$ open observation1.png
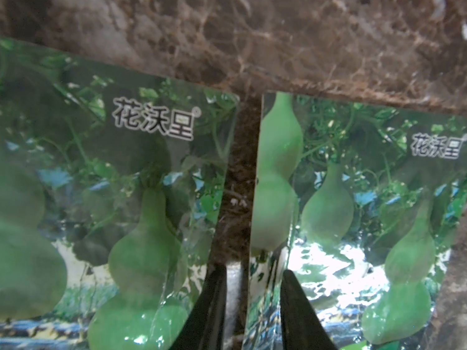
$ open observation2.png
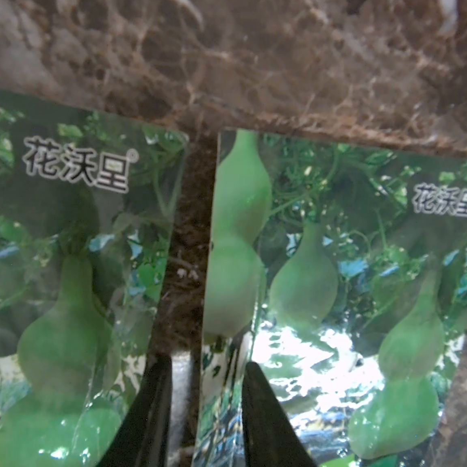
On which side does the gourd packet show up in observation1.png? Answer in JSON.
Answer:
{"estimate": "right"}
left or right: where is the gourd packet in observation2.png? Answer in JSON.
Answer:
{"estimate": "right"}
